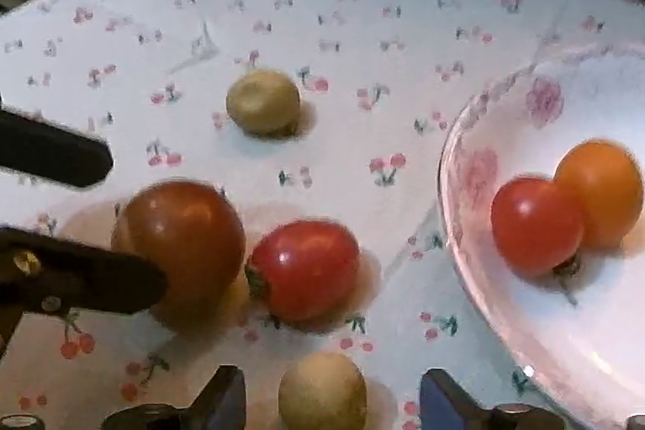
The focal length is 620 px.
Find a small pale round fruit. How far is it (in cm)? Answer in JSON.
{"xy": [321, 400], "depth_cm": 13.7}
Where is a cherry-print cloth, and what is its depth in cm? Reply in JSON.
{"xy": [351, 7], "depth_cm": 31.5}
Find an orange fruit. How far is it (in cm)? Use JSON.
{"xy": [600, 189], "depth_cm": 17.7}
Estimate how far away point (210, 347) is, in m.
0.19
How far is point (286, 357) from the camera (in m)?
0.18
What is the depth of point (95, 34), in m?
0.31
